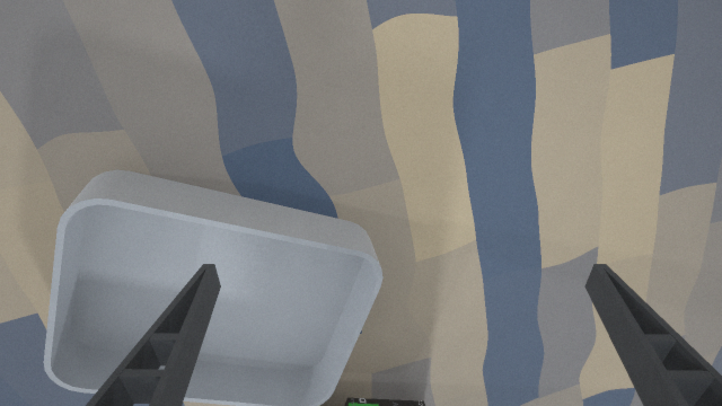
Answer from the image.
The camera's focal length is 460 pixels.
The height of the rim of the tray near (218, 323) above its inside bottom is 1.9 cm.
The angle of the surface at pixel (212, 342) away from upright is 90 deg.
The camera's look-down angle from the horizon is 61 deg.
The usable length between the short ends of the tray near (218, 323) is 10.1 cm.
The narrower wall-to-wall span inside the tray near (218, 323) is 7.7 cm.
